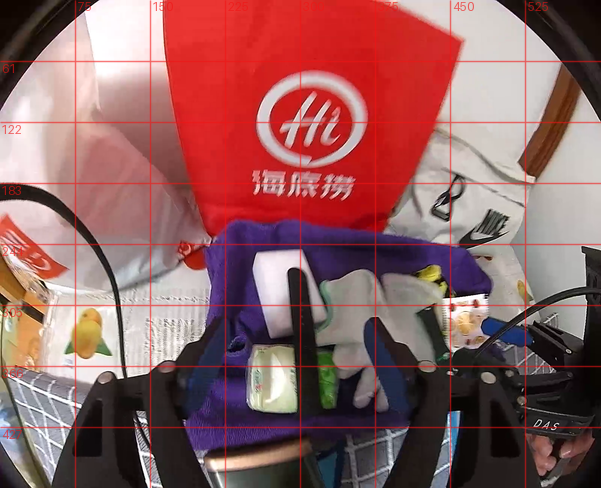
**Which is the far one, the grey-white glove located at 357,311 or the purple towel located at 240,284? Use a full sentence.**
Given the grey-white glove located at 357,311 and the purple towel located at 240,284, the farther one from the lens is the purple towel.

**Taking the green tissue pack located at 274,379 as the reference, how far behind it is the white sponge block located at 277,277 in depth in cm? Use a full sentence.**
The additional distance from the camera to the white sponge block located at 277,277, beyond the green tissue pack located at 274,379, is 5.3 cm.

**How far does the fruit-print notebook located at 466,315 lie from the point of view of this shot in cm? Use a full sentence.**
Judging by eye, the fruit-print notebook located at 466,315 is 20.9 cm from the camera.

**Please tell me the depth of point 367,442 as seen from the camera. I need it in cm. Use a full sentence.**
From the viewpoint of this photo, point 367,442 is 16.5 cm away.

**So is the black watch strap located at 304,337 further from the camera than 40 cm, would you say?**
no

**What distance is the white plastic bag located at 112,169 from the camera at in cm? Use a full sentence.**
The white plastic bag located at 112,169 lies at roughly 13.2 cm from the camera.

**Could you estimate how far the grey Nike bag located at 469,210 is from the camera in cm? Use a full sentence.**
The image puts the grey Nike bag located at 469,210 at a depth of 24.2 cm.

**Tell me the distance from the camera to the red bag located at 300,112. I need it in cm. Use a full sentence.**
The image puts the red bag located at 300,112 at a depth of 14.8 cm.

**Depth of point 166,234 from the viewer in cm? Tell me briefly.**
Measured from the camera, point 166,234 is 22.1 cm away.

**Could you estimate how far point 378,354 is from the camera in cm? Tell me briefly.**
Point 378,354 is at a depth of 8.9 cm.

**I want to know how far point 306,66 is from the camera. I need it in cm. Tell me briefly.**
Along the camera's viewing axis, point 306,66 is 11.6 cm out.

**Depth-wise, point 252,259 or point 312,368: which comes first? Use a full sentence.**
Measured from the camera, the closer of point 252,259 and point 312,368 is point 312,368.

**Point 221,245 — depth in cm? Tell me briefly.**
The distance from the camera to point 221,245 is 23.3 cm.

